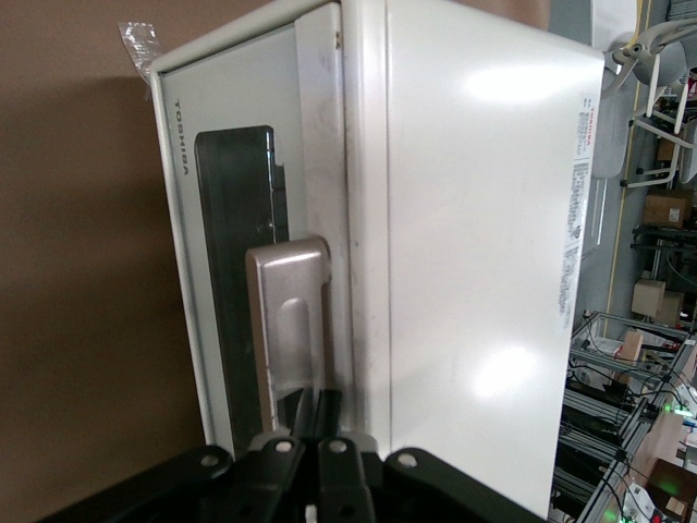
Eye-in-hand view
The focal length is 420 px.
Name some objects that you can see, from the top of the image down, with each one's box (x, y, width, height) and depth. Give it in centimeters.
- white Toshiba microwave: [151, 0, 452, 516], 15.1 cm
- clear plastic bag: [118, 22, 44, 63], 26.5 cm

